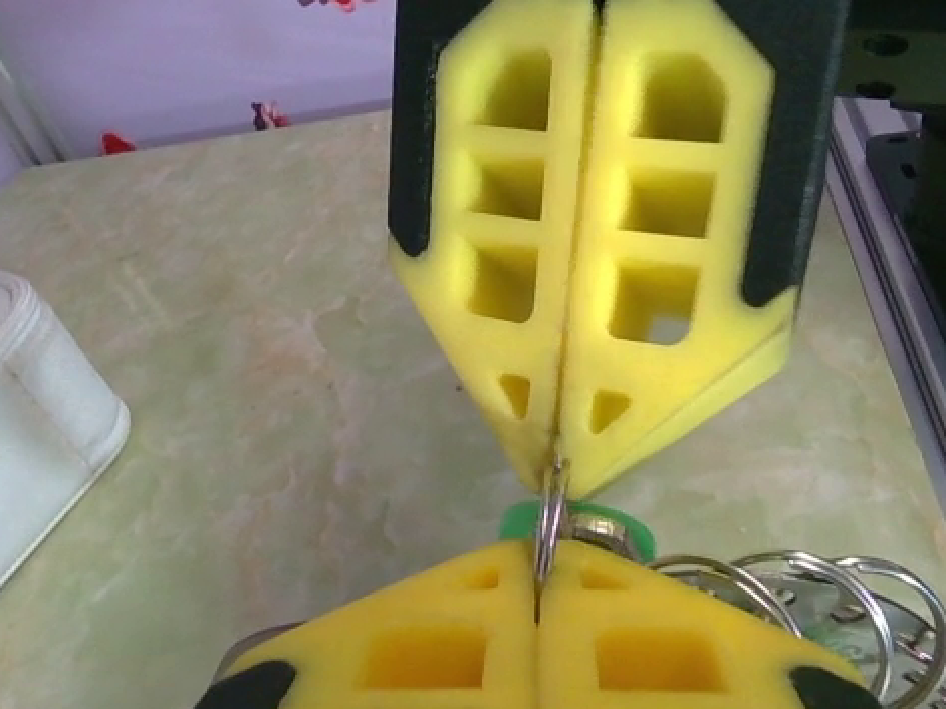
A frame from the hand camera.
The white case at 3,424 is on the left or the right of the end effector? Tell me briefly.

left

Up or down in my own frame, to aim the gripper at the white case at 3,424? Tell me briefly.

You'd move down.

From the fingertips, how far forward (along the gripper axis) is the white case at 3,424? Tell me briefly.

It's 193 mm.

